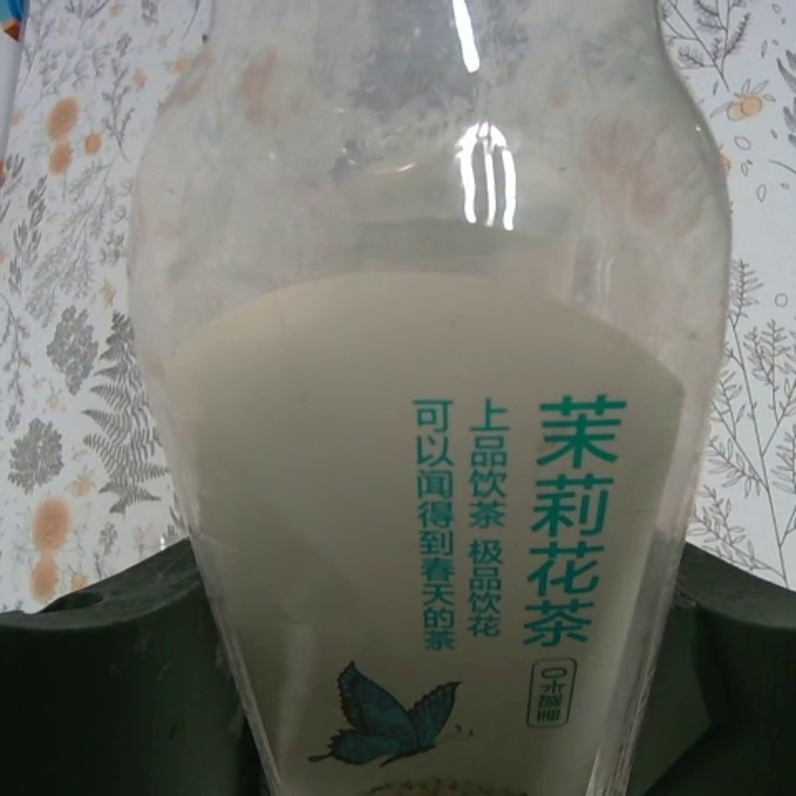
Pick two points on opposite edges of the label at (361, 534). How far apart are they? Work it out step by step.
Actual span: about 4.8 cm
Edges: (196, 534), (652, 534)
Span in pixels = 652 - 196 = 456 px
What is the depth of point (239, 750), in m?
0.09
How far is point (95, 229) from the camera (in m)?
0.54
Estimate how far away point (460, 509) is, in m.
0.06
